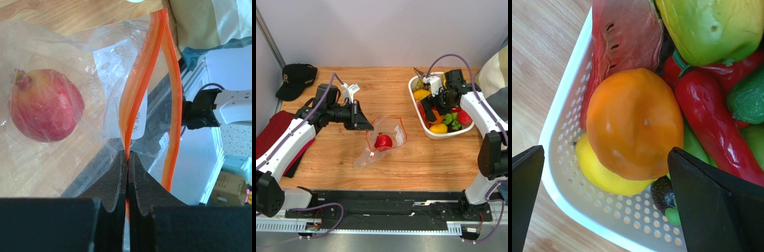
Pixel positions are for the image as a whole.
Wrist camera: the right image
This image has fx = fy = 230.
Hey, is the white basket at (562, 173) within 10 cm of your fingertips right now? yes
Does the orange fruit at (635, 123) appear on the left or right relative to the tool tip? right
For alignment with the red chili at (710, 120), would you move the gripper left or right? right
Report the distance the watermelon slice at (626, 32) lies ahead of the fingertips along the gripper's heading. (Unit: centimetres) 6.4
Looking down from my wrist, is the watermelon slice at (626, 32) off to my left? no
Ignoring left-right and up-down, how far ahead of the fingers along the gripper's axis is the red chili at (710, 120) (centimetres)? 2.3
